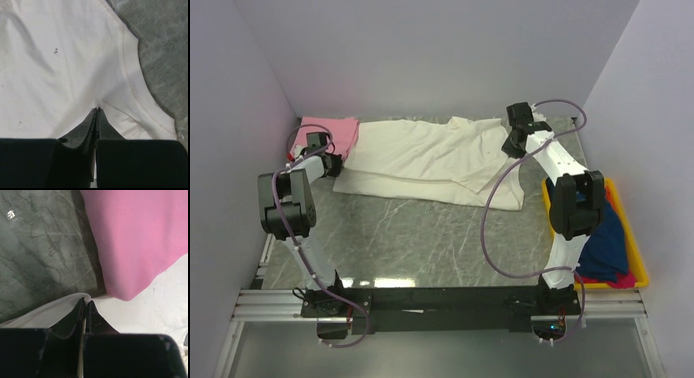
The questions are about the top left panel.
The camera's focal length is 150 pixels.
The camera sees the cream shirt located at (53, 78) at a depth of 10.6 in.
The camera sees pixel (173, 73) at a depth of 8.8 in.
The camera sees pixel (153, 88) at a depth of 9.3 in.
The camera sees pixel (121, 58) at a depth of 9.2 in.
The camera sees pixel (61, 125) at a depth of 11.5 in.
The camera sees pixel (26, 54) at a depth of 10.6 in.
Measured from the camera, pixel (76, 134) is 3.3 in away.
